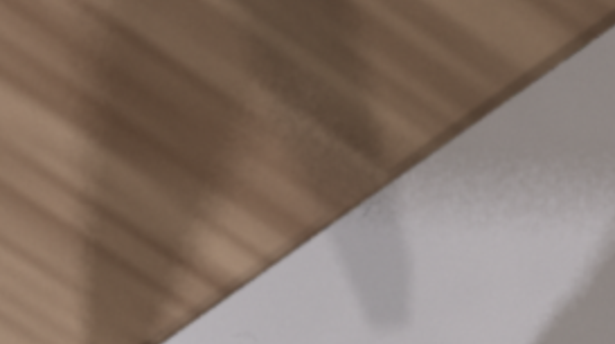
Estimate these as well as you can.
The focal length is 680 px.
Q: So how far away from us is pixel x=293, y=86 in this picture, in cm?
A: Roughly 10.2 centimeters.
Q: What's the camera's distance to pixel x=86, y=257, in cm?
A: Roughly 10.2 centimeters.
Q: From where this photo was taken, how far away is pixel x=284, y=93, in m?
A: Roughly 0.102 meters.
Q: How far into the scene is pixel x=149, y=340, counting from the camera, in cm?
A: Roughly 10.5 centimeters.
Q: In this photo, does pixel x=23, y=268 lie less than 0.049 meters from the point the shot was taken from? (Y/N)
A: N.
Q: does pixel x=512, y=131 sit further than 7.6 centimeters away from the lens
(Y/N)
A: Y.
